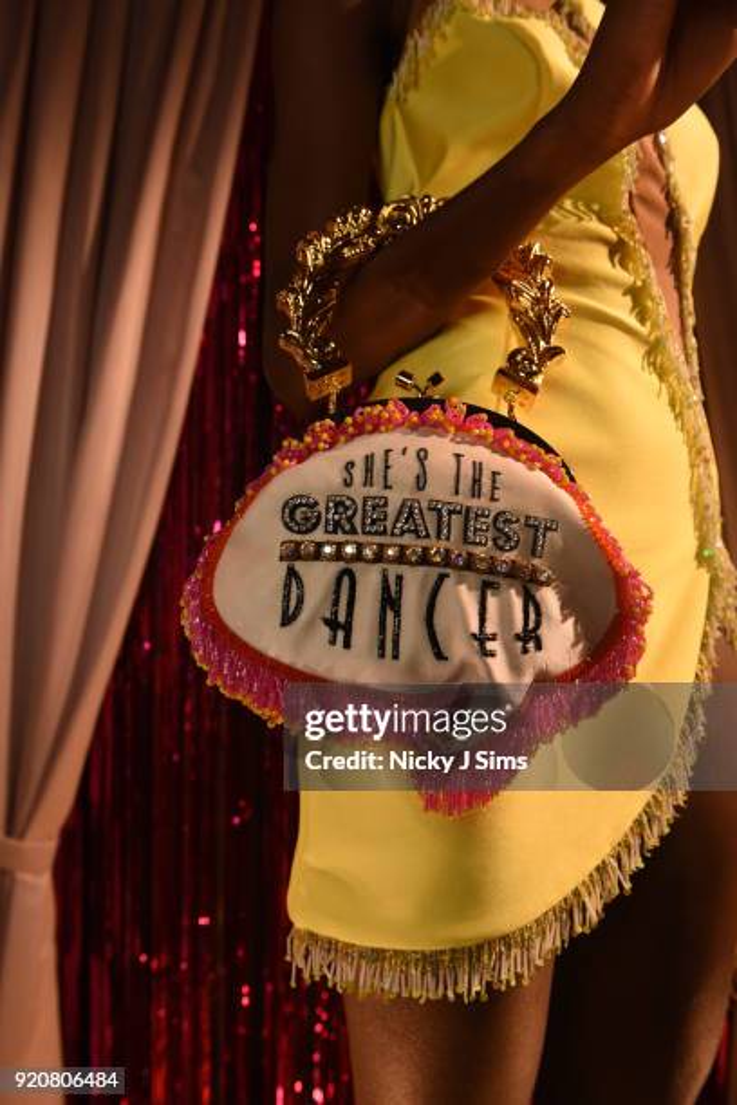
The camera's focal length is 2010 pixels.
Tell me if the spot at pixel x=513, y=47 is beyond 2 metres from the camera.
Answer: No
The handbag: less than 2 metres from camera?
Answer: Yes
Please tell me the depth of the spot at pixel x=653, y=488 as seen from the camera.
Answer: The camera sees the spot at pixel x=653, y=488 at a depth of 1.27 metres.
